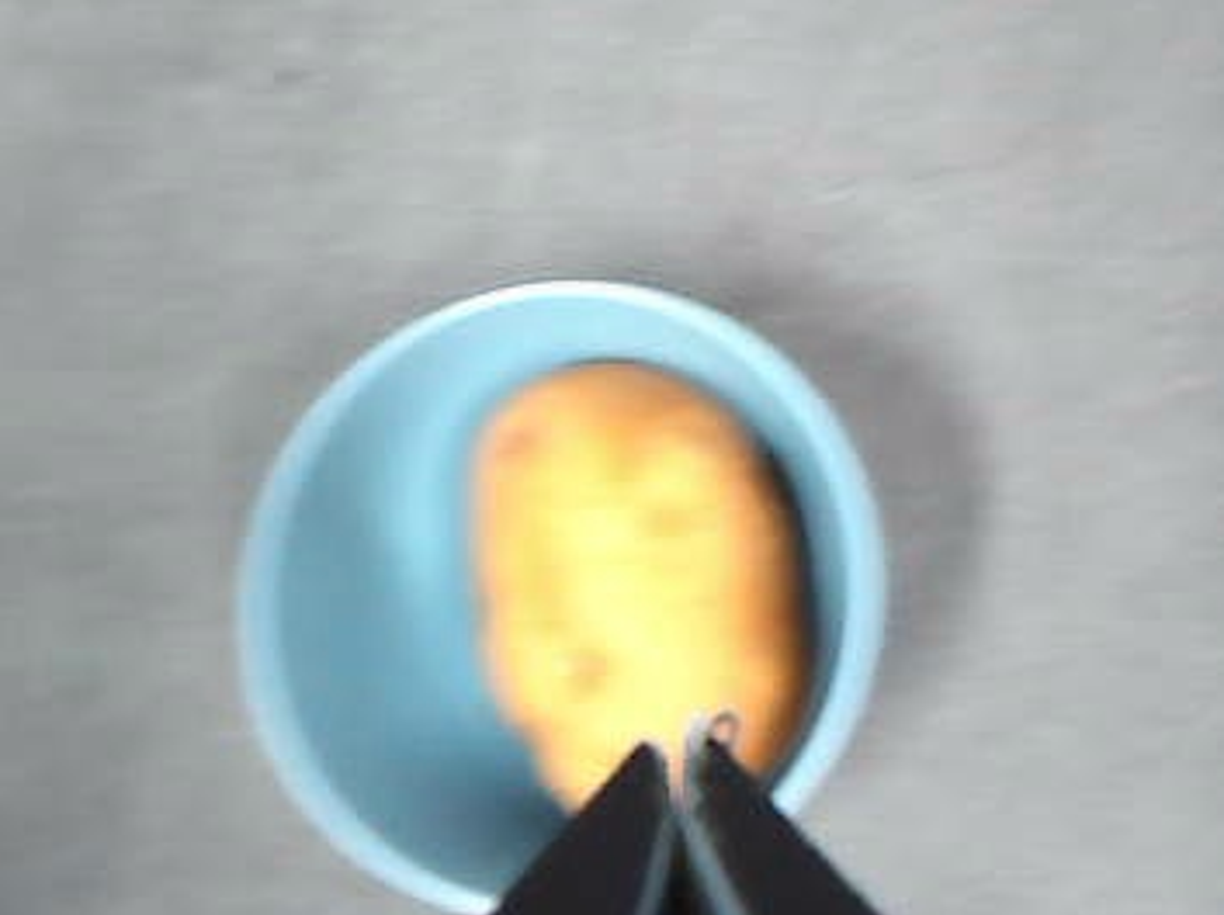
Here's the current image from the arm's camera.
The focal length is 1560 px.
* **estimated width of the potato at (636, 566):** 6 centimetres
* **lens-to-blue bowl at (345, 604) distance:** 32 centimetres
* **distance from the potato at (636, 566) to the blue bowl at (345, 604):** 7 centimetres
